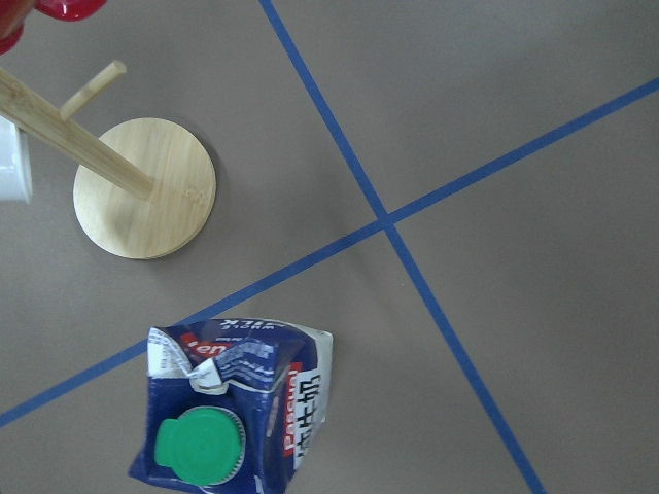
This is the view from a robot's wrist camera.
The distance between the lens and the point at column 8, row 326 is 42.1 centimeters.
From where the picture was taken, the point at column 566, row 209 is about 40.4 centimeters away.
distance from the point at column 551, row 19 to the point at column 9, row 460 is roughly 61.2 centimeters
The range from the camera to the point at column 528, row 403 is 38.0 centimeters.
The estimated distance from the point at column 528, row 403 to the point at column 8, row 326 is 44.6 centimeters.
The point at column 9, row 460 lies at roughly 40.1 centimeters from the camera.
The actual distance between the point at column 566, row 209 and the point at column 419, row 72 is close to 17.6 centimeters.
